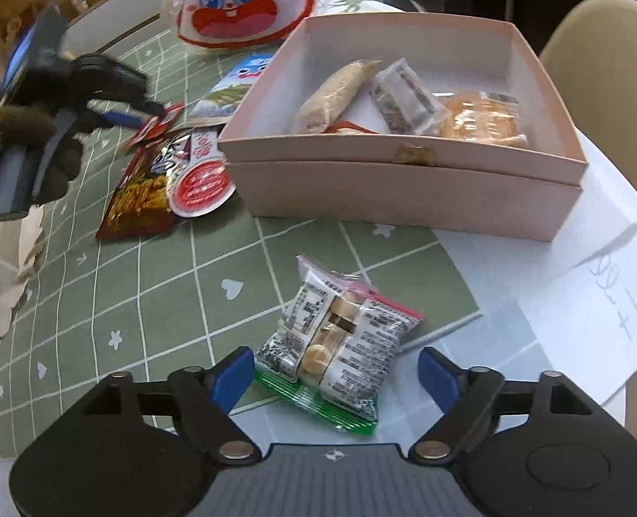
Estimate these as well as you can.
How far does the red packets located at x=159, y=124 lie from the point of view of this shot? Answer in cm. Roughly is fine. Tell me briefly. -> The camera is 32 centimetres from the red packets located at x=159, y=124.
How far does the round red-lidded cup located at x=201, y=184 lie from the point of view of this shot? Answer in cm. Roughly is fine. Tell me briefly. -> The camera is 24 centimetres from the round red-lidded cup located at x=201, y=184.
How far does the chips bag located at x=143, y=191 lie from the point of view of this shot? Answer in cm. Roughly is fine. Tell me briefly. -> The camera is 26 centimetres from the chips bag located at x=143, y=191.
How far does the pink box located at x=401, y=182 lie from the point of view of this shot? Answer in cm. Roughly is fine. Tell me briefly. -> The camera is 17 centimetres from the pink box located at x=401, y=182.
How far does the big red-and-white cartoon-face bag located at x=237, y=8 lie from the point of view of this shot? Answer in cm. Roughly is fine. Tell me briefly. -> The camera is 33 centimetres from the big red-and-white cartoon-face bag located at x=237, y=8.
